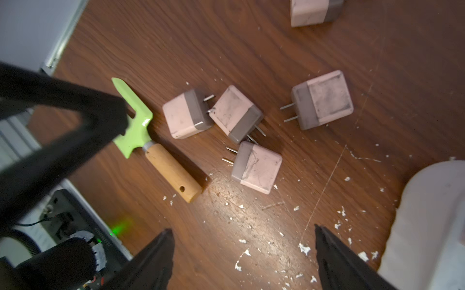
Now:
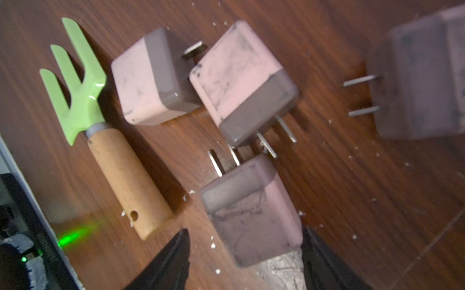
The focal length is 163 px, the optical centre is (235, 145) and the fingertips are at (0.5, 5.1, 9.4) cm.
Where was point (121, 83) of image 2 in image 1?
[169, 117]
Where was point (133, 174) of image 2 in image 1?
[177, 167]
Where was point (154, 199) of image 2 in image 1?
[191, 179]
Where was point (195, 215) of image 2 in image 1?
[214, 187]
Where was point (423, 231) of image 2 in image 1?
[326, 171]
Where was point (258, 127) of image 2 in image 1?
[247, 132]
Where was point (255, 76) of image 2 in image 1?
[242, 110]
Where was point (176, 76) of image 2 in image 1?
[201, 112]
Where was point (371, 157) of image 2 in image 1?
[300, 139]
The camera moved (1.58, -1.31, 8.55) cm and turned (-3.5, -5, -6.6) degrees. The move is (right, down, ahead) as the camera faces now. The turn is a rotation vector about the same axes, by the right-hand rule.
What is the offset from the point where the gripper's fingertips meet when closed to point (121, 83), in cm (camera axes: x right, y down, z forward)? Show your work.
Match in image 1: (169, 117)
Lens distortion: small
Without the rotation = (169, 117) rotated by (3.5, 5, 6.6) degrees = (188, 101)
Shift in x = 188 - 121 = 67 px
Pixels from centre = 188 - 235 = -47 px
Depth = (focal length * move right - pixels from centre * move ahead) / shift = (163 * 1.58 - (-47) * 8.55) / 67 = (257.54 - (-401.85)) / 67 = 659.39 / 67 = 9.8 cm
Right of the camera ≈ -6.9 cm
Down from the camera ≈ -3.5 cm
From the fingertips = (right, down, depth) - fingertips = (-6.9, -3.5, 9.8) - (0.5, 5.1, 9.4) = (-7.4, -8.6, 0.4) cm
Would closing now pinch that exact spot? no
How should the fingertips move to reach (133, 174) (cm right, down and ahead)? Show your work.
Match in image 1: (177, 167)
Lens distortion: small
Without the rotation = (177, 167) rotated by (3.5, 5, 6.6) degrees = (191, 151)
Shift in x = 191 - 133 = 58 px
Pixels from centre = 191 - 235 = -44 px
Depth = (focal length * move right - pixels from centre * move ahead) / shift = (163 * 1.58 - (-44) * 8.55) / 58 = (257.54 - (-376.2)) / 58 = 633.74 / 58 = 10.9 cm
Right of the camera ≈ -6.9 cm
Down from the camera ≈ 1.8 cm
From the fingertips = (right, down, depth) - fingertips = (-6.9, 1.8, 10.9) - (0.5, 5.1, 9.4) = (-7.4, -3.3, 1.5) cm
Would closing now pinch that exact spot? no
